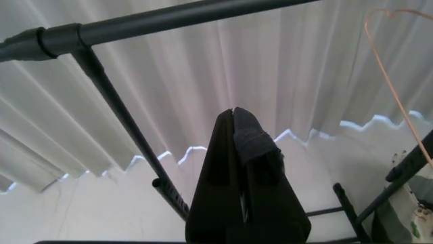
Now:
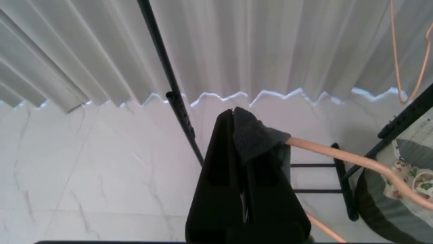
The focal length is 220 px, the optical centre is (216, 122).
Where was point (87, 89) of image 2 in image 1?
[62, 163]
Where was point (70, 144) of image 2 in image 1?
[44, 230]
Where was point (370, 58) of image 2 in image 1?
[351, 93]
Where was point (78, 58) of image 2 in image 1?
[49, 134]
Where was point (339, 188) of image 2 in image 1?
[354, 235]
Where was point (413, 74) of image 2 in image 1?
[392, 101]
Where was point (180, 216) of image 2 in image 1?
out of view
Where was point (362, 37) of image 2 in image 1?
[339, 76]
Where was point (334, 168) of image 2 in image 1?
[343, 212]
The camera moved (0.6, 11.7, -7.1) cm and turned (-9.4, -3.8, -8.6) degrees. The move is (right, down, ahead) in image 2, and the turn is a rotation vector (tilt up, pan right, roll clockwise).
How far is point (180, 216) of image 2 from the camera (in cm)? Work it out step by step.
In image 1: out of view, so can't triangulate
Depth ≈ 115.8 cm
